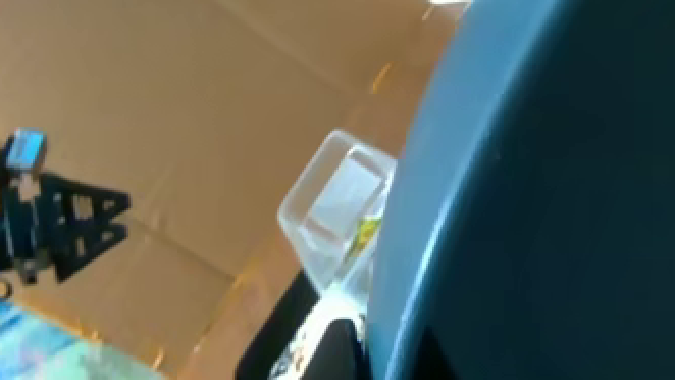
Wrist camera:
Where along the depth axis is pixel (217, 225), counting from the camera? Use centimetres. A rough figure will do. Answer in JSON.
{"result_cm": 120}
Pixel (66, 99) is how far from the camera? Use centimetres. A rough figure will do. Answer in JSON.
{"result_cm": 110}
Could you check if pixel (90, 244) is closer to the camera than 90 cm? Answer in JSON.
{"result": true}
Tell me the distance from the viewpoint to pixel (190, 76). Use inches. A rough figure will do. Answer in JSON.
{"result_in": 45}
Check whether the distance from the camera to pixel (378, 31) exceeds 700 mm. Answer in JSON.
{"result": true}
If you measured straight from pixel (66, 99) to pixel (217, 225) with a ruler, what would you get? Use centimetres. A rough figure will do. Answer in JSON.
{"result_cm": 33}
